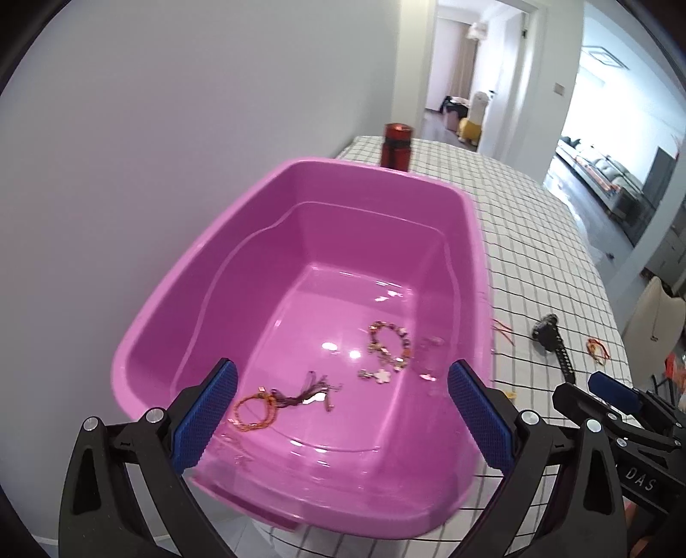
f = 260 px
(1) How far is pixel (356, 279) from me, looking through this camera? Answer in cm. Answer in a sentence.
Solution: Pixel (356, 279) has a depth from the camera of 42.9 centimeters.
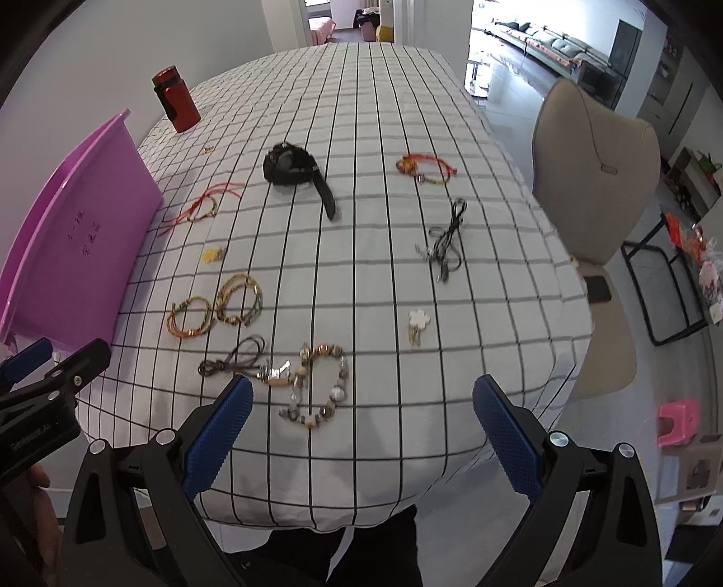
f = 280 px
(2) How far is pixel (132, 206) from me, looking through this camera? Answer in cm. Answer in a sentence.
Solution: Pixel (132, 206) has a depth from the camera of 28.8 centimeters.
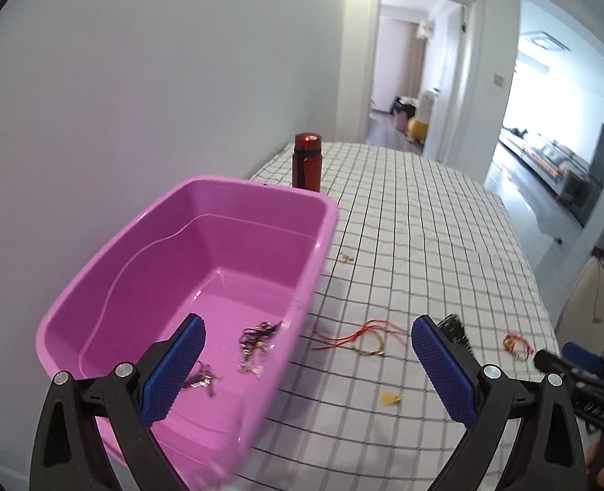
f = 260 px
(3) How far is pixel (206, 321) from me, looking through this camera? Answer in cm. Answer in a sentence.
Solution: Pixel (206, 321) has a depth from the camera of 39.0 centimeters.
